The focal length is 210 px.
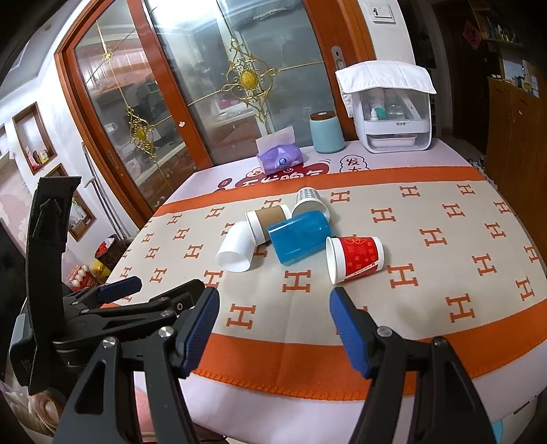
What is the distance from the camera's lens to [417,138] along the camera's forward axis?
0.500 metres

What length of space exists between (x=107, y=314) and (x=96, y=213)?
1.780 metres

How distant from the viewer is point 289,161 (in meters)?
0.633

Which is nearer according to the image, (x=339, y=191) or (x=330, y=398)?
(x=330, y=398)

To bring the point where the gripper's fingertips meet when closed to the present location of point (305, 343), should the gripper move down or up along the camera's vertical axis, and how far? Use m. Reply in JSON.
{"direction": "down", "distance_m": 0.109}

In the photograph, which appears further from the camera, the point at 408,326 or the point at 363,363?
the point at 408,326

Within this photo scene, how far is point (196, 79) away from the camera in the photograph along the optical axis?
64.4 centimetres

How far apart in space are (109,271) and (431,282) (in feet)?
5.963

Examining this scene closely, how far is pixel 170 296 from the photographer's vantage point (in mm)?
130

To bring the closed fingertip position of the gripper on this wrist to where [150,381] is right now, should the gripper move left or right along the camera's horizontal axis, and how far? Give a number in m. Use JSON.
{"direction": "left", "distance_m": 0.042}

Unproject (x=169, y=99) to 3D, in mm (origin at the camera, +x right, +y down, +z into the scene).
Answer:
(-462, -596, 689)

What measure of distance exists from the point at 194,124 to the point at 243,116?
228mm

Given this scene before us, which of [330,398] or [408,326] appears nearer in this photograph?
[330,398]

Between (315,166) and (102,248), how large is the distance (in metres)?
1.529

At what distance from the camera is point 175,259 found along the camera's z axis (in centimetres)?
47.6

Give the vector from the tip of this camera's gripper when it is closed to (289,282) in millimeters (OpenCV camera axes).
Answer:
(23, 42, 208)

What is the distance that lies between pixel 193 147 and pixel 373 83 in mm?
788

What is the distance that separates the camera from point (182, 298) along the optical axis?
13.1cm

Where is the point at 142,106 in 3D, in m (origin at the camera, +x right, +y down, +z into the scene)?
(-0.713, -0.696, 0.799)

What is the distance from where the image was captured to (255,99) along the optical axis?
2.278 ft

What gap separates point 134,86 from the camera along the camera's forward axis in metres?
0.730

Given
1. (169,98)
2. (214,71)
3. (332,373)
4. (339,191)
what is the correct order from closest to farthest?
(332,373) < (339,191) < (214,71) < (169,98)

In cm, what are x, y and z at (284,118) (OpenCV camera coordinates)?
(4.2, -46.5, 74.0)

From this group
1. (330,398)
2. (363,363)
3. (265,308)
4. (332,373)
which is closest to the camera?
(363,363)

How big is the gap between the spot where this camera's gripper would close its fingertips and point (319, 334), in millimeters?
172

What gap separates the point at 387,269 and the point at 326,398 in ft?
0.689

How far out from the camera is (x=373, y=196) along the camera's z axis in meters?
0.429
